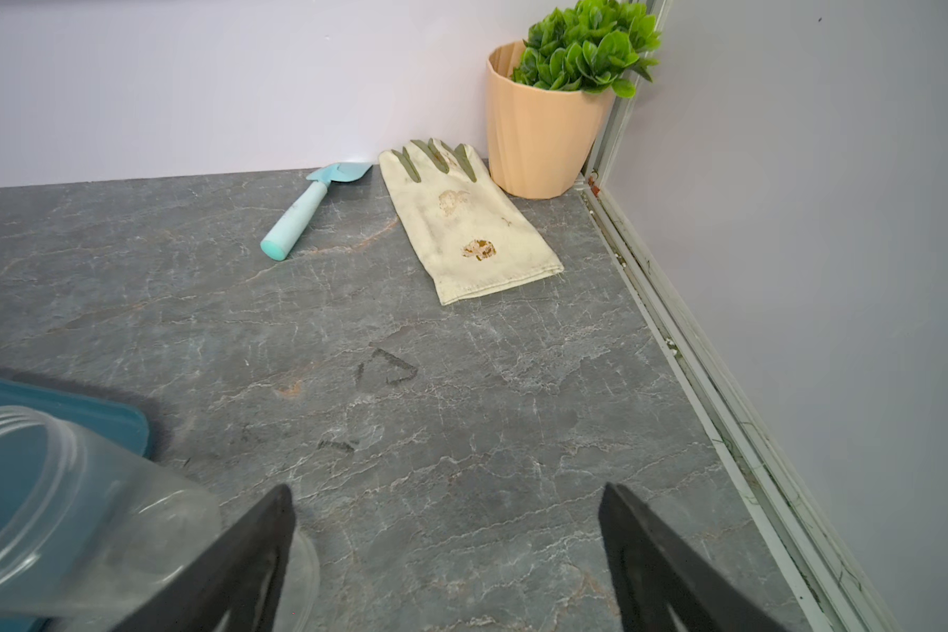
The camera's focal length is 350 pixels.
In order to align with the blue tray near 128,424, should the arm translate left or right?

Left.

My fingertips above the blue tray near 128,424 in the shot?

No.

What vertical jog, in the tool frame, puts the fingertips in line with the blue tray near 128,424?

0.099 m down.

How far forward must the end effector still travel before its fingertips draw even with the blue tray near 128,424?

0.131 m.

